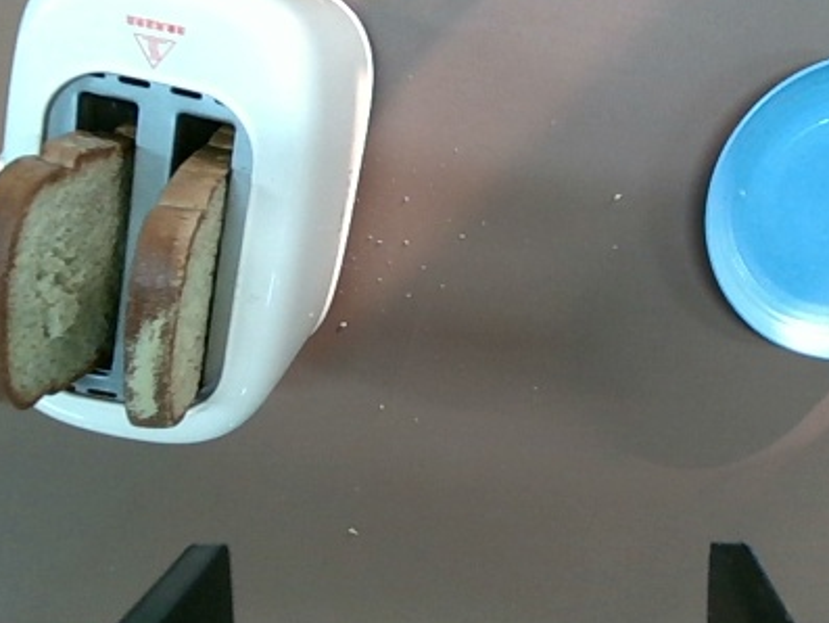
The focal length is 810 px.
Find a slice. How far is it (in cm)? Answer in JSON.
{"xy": [42, 254], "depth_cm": 30.8}
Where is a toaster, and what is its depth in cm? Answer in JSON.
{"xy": [176, 47], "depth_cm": 33.3}
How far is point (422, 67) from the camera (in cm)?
49.7
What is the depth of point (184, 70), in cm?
33.6
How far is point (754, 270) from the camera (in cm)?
53.4
